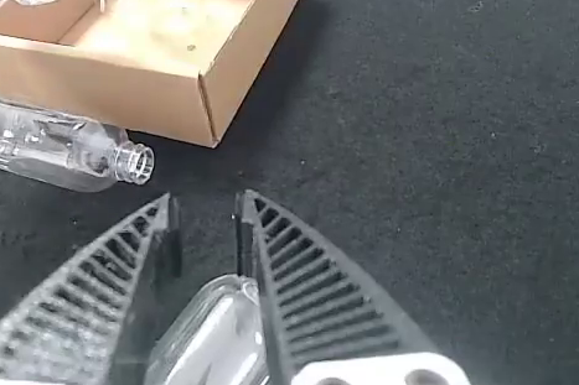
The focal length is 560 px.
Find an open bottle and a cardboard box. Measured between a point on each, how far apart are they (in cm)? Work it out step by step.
Open bottle: at (44, 140), depth ≈ 26.8 cm
Cardboard box: at (203, 97), depth ≈ 25.8 cm
Offset across the image ≈ 8.0 cm
Depth offset = 26.8 - 25.8 = 1.0 cm
Straight-line distance = √(offset across the image² + depth offset²) = √(8.0² + 1.0²) = 8.1 cm
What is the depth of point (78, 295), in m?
0.097
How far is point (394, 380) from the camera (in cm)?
7.6
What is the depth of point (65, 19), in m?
0.359
